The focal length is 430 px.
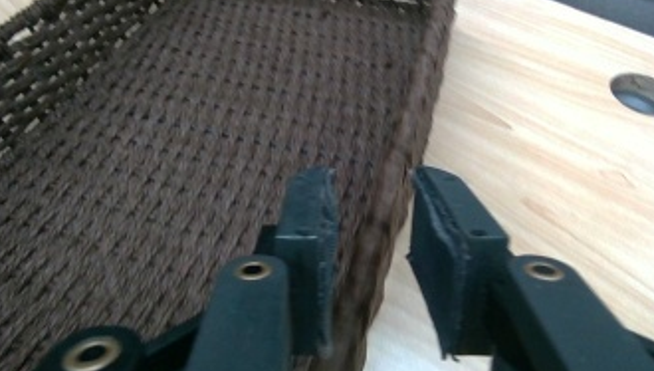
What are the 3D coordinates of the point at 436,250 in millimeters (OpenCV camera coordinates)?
(22, 13, 86)

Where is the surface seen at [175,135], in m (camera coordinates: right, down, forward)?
(-0.101, -0.033, 0.288)

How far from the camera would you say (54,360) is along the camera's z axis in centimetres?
5.7

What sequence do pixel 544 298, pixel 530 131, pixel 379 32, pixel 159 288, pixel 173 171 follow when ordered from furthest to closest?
pixel 379 32
pixel 530 131
pixel 173 171
pixel 159 288
pixel 544 298

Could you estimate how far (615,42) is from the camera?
36.6 centimetres

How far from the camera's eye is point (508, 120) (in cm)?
31.0

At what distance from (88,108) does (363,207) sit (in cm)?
21.0

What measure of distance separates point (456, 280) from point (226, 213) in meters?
0.191

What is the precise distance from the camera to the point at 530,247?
247 millimetres

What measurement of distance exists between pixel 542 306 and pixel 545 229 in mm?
218

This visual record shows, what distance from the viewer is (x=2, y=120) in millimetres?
273

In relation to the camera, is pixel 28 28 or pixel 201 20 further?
pixel 201 20

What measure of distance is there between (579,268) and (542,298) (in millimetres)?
209

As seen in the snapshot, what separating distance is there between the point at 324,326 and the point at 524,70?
0.331 meters

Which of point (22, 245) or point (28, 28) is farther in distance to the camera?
point (28, 28)

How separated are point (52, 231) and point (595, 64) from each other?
0.412 meters

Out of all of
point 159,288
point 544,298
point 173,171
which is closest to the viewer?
point 544,298

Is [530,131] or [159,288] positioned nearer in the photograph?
[159,288]

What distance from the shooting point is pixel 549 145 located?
294 millimetres

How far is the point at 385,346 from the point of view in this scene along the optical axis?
0.706 ft

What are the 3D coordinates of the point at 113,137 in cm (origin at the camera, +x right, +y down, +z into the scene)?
(-14.2, -3.2, 28.9)

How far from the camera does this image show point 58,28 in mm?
296

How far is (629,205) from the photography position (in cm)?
26.4
